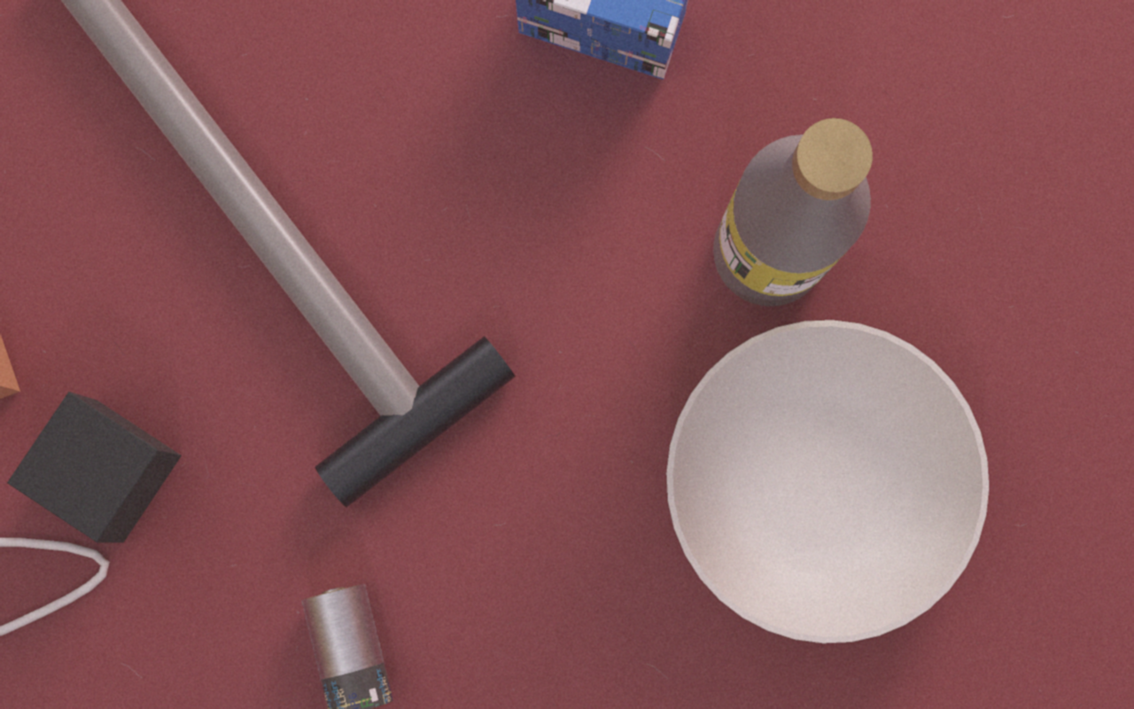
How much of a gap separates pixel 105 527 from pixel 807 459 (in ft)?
1.169

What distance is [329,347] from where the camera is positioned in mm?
920

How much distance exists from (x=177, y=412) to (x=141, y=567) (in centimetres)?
8.2

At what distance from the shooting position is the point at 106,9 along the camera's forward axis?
92.9 centimetres

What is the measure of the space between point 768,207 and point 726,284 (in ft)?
0.532

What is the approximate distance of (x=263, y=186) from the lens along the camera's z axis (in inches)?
36.54

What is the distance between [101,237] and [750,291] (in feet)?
1.126

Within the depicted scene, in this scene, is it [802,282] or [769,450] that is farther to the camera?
[769,450]

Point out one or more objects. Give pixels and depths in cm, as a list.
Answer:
- cube [94,469]: 87.4 cm
- bottle [795,213]: 76.3 cm

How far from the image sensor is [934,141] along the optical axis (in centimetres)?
94.6

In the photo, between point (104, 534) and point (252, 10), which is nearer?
point (104, 534)

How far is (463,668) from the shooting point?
917 mm

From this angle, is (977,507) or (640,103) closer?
(977,507)

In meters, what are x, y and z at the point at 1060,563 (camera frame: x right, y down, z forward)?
(0.256, 0.108, 0.922)

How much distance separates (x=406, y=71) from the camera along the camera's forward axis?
95.0 centimetres

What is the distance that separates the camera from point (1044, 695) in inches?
36.03

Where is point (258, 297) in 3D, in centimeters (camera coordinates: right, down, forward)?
(-16.3, -3.0, 93.8)

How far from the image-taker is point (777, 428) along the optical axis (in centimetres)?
92.6
